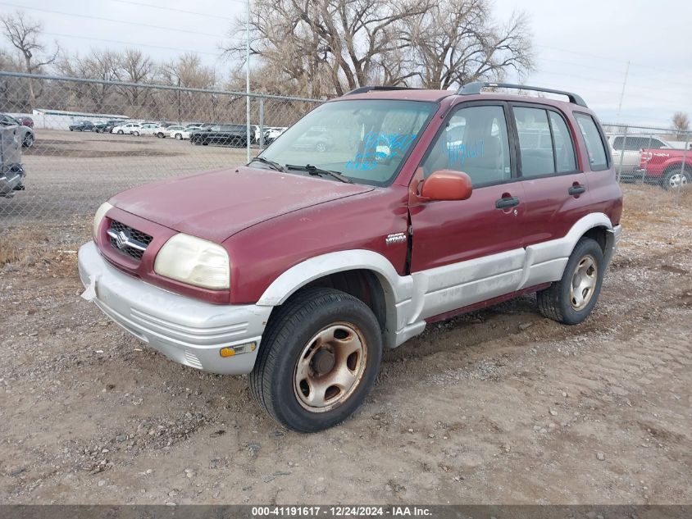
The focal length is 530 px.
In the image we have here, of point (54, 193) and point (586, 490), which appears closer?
point (586, 490)

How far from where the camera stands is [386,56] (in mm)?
37221

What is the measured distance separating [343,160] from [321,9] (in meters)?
35.6

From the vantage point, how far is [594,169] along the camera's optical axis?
4638 millimetres

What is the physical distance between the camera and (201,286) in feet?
8.35

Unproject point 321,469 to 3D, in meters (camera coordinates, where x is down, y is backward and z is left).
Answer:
(1.08, -2.74, 0.12)

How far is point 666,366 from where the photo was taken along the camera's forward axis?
4096 millimetres

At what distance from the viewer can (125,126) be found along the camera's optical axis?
10262mm

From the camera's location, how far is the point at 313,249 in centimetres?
273

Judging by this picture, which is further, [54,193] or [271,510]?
[54,193]

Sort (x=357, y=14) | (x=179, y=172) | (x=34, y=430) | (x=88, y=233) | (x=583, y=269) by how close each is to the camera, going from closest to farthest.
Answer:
(x=34, y=430) → (x=583, y=269) → (x=88, y=233) → (x=179, y=172) → (x=357, y=14)

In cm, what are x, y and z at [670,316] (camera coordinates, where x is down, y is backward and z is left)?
(56, -519, -315)

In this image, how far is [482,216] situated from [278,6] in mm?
36894

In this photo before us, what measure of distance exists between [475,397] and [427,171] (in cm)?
150

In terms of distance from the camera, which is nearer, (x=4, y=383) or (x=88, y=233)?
(x=4, y=383)

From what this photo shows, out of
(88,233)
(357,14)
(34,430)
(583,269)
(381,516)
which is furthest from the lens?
(357,14)

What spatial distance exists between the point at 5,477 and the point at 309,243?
6.09ft

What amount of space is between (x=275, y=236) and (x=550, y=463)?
1.90 meters

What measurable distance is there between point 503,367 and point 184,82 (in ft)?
159

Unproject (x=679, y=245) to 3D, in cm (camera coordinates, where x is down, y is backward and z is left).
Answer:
(-22, -850, -531)

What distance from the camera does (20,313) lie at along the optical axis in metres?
4.45

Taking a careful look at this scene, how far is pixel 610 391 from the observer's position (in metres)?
3.66

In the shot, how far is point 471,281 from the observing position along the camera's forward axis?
3.58 m
